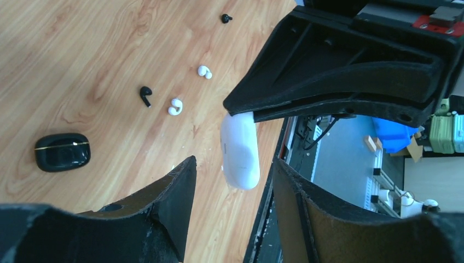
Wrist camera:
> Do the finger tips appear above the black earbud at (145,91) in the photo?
No.
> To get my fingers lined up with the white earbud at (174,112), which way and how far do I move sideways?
Looks like 10.0 centimetres left.
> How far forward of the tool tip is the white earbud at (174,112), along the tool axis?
About 19.1 centimetres along the axis.
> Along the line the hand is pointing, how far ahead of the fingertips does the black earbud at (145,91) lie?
Approximately 19.3 centimetres.
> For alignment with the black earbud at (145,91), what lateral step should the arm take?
13.6 centimetres left, roughly.
